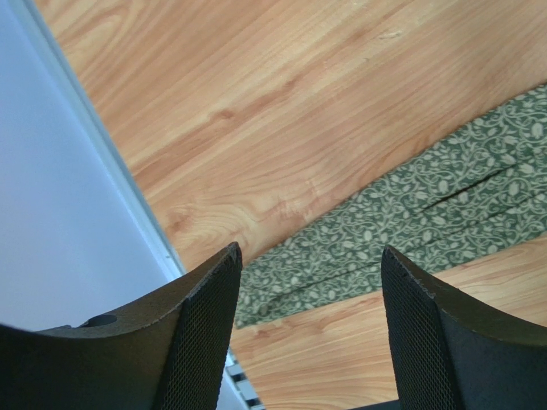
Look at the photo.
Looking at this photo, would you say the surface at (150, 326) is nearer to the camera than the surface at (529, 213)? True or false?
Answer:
true
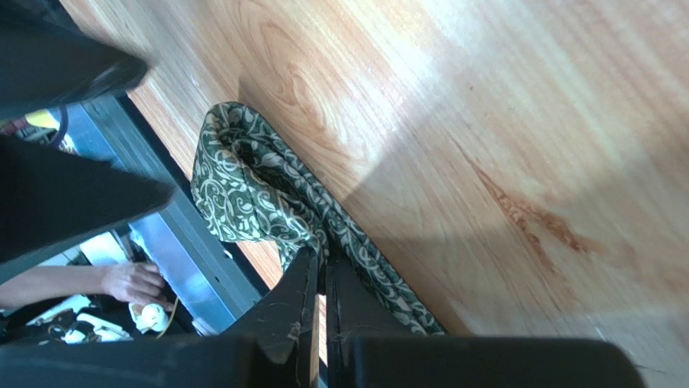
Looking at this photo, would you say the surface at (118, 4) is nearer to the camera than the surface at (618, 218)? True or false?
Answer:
false
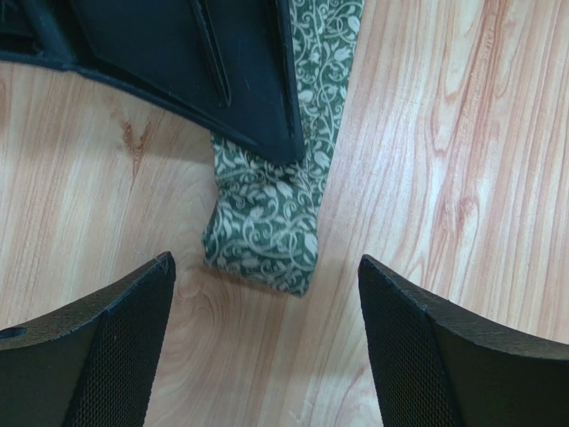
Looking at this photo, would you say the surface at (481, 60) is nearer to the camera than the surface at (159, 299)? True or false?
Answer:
false
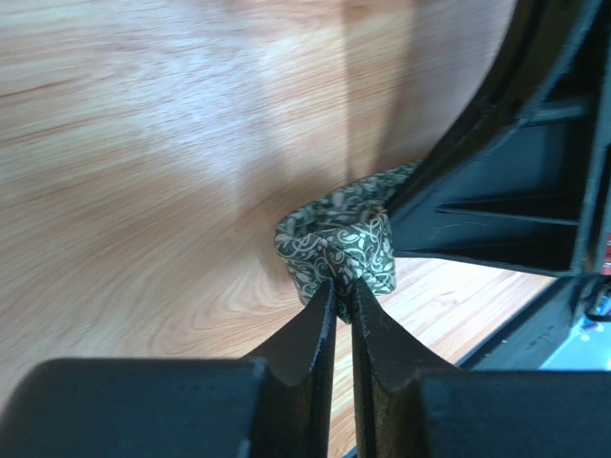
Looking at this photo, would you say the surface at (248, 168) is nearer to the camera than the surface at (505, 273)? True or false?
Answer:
true
